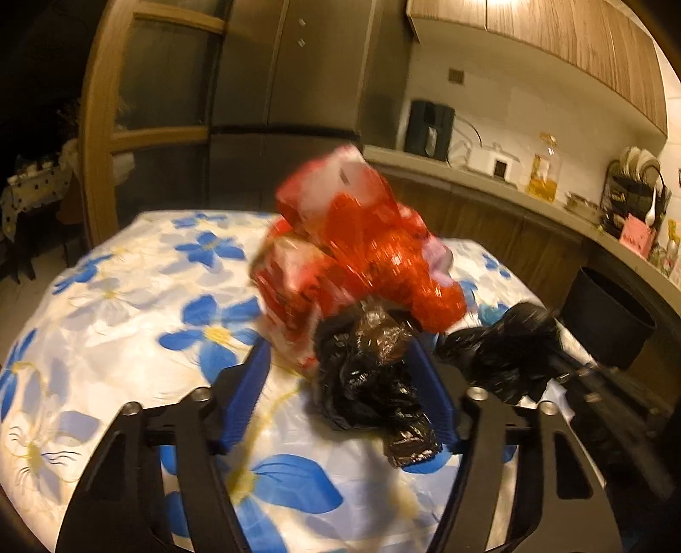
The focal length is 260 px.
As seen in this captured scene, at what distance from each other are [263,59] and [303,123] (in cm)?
36.4

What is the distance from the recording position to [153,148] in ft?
2.676

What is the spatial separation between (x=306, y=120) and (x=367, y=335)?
893 mm

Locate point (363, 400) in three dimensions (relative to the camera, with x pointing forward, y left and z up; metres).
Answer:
(0.125, -0.013, -0.063)

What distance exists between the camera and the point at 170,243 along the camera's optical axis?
12.13 inches

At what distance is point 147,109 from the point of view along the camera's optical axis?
0.701 m

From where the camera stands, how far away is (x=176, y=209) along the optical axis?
3.591 ft

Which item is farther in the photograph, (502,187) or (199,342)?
(502,187)

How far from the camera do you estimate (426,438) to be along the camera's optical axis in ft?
0.436

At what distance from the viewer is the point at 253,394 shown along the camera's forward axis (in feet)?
0.298

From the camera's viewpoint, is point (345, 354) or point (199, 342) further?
point (199, 342)

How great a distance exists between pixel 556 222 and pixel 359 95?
823mm

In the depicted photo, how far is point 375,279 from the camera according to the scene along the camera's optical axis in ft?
0.612

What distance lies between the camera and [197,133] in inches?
37.57

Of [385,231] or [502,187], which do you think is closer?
[385,231]

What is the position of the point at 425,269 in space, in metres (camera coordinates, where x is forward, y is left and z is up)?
(0.202, -0.069, 0.007)

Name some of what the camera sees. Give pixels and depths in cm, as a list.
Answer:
- red bags (366, 255): 19.4 cm

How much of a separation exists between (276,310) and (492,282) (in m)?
0.386
